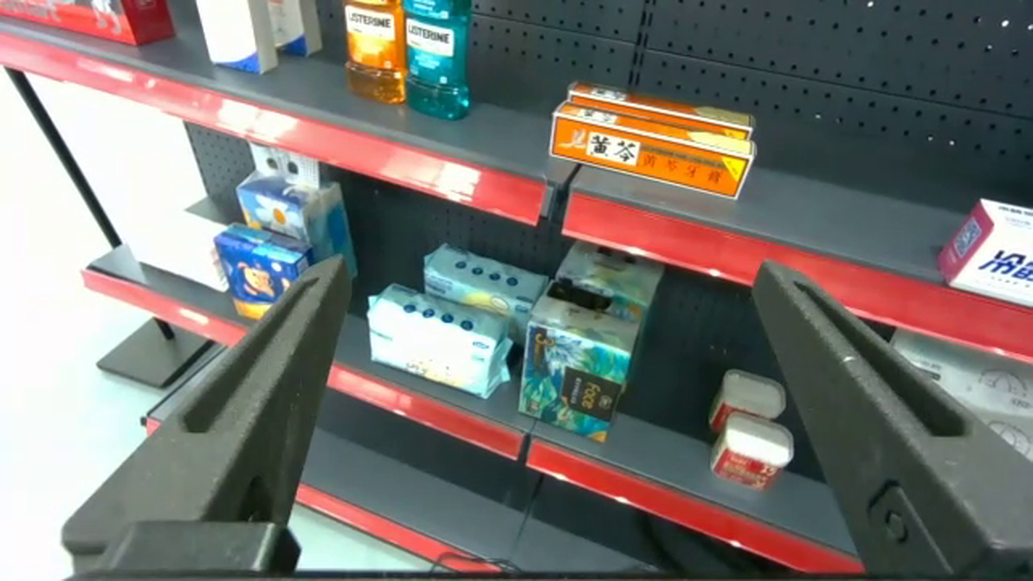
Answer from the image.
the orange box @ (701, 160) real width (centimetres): 5
